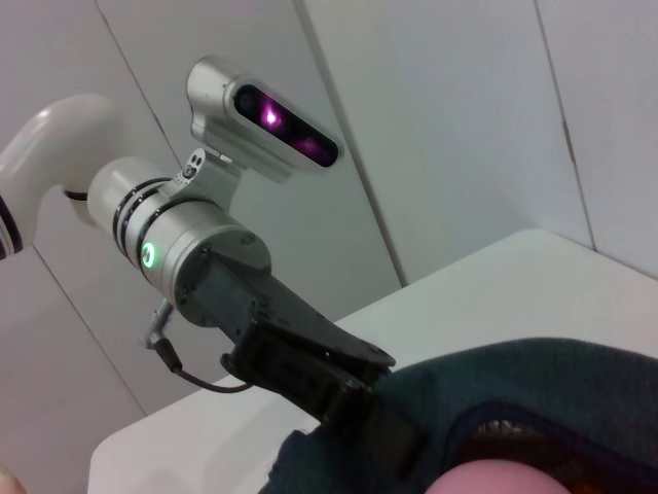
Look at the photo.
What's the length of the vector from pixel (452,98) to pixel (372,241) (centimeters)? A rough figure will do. About 69 cm, straight-line.
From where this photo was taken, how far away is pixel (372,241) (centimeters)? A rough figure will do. Roughly 144 cm from the viewpoint.
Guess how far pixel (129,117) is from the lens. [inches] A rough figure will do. It's roughly 50 in from the lens.
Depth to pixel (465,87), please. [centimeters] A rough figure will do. The camera is 73 cm from pixel (465,87).
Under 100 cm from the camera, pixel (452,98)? yes
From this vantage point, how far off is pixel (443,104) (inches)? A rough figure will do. Estimated at 32 in.
